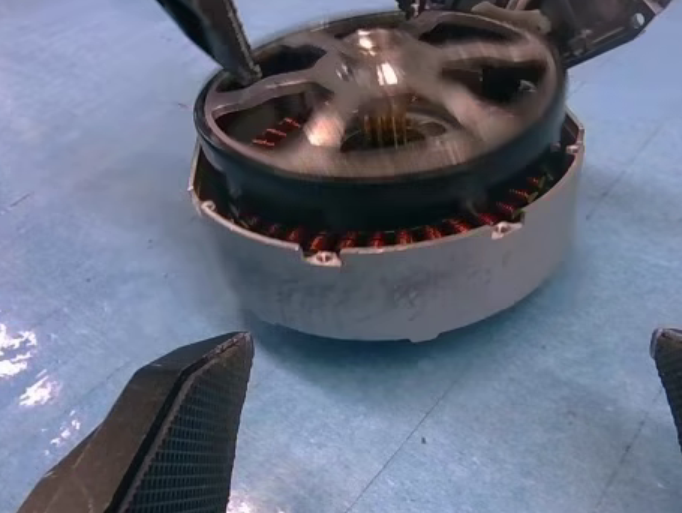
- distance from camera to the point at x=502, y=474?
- 11.2 cm.
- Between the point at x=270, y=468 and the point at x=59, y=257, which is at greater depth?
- The point at x=59, y=257.
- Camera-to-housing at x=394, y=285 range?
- 11.6 cm.
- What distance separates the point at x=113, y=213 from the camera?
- 20.8 cm.
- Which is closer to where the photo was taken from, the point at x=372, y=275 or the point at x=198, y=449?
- The point at x=198, y=449.
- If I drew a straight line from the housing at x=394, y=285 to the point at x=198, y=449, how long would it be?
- 5.2 cm.
